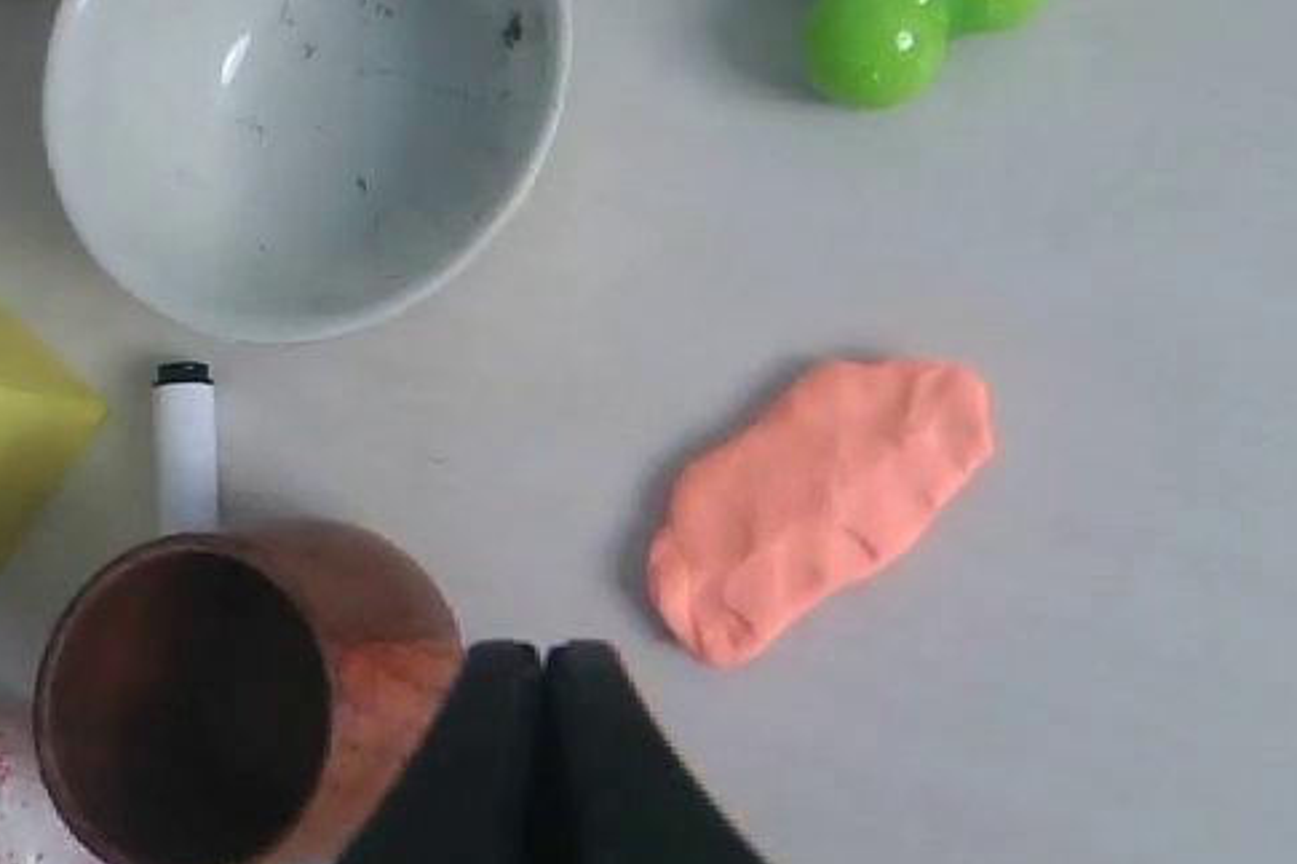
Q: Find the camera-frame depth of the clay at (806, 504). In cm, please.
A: 29.1 cm from the camera.
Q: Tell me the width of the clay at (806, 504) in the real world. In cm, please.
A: Maybe 4.1 cm.
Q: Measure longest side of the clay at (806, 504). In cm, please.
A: It's about 8.6 cm long.
